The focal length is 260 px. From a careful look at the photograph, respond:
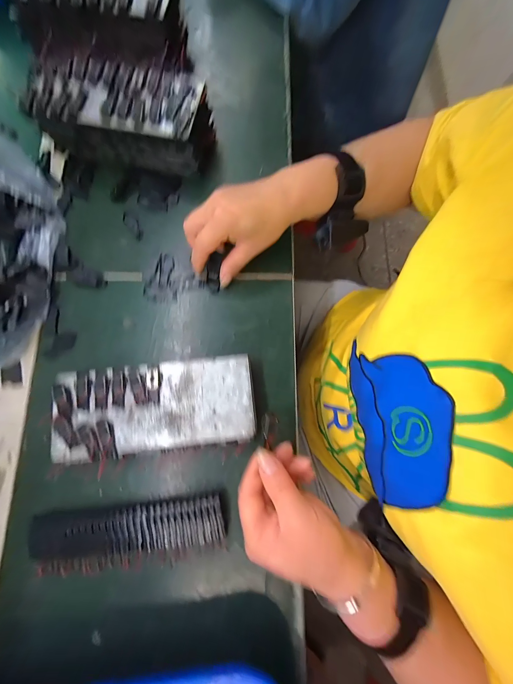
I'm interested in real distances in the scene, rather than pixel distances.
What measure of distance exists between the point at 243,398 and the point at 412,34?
30.18 inches

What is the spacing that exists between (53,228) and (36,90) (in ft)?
0.489

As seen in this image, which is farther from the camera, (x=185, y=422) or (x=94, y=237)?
(x=94, y=237)

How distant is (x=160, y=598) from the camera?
25.7 cm

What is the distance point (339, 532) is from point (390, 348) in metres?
0.159

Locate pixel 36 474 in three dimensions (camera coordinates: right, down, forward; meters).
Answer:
(-0.225, 0.135, 0.263)

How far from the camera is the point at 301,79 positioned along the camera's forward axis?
0.510 meters

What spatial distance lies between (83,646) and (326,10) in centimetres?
81.5

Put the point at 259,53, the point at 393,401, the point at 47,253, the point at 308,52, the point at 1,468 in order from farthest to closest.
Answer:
the point at 308,52
the point at 259,53
the point at 47,253
the point at 1,468
the point at 393,401

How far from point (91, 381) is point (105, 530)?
5.64 inches

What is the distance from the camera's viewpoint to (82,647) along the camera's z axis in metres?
0.240

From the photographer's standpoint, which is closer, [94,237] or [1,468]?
[1,468]

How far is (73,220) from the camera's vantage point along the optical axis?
32.6cm

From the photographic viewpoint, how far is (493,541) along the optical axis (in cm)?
16.4

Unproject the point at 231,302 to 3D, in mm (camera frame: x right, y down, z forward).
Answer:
(-30, -47, 306)

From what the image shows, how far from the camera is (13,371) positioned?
289 millimetres

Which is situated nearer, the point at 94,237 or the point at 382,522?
the point at 382,522

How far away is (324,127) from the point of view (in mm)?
638

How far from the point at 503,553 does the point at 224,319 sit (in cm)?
28.7

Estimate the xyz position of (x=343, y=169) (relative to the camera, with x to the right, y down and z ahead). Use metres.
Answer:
(0.089, -0.178, 0.265)

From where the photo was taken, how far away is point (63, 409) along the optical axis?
9.89 inches

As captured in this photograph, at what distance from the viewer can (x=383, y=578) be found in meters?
0.205

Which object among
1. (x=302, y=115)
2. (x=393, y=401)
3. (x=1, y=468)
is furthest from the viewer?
(x=302, y=115)
